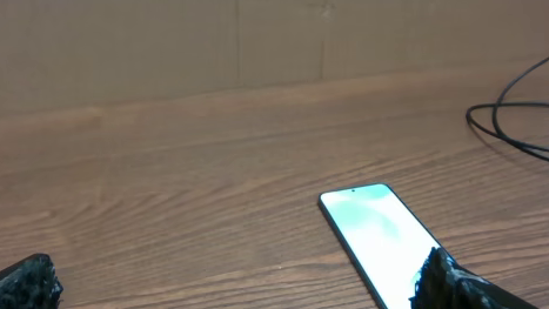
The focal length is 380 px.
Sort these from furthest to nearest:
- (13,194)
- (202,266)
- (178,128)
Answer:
1. (178,128)
2. (13,194)
3. (202,266)

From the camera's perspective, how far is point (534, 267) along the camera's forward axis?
0.324 m

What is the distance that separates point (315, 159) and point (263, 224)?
12.6 centimetres

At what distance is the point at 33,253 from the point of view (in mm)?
313

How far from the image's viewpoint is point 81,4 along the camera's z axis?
49.4cm

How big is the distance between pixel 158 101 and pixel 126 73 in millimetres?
63

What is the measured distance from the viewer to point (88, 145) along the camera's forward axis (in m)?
0.466

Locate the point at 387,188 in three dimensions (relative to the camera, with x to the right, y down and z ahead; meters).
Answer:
(0.111, 0.033, 0.390)

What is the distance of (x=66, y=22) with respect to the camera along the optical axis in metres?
0.499

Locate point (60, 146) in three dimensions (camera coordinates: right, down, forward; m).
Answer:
(-0.271, -0.010, 0.462)

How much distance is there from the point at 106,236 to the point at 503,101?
22.91 inches

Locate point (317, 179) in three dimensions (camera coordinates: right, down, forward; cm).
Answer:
(4.6, 2.6, 41.7)

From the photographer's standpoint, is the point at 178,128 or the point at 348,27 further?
the point at 348,27

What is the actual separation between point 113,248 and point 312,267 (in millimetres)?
169

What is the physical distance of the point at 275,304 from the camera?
0.929 feet

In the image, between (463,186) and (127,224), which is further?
(463,186)

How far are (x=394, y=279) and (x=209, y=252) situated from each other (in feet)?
0.483

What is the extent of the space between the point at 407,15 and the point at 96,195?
0.563m

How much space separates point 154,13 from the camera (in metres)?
0.530

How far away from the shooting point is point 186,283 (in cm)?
29.5

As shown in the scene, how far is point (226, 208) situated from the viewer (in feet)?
1.217

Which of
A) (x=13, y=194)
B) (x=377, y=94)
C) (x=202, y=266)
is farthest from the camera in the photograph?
(x=377, y=94)

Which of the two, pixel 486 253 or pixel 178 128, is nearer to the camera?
pixel 486 253
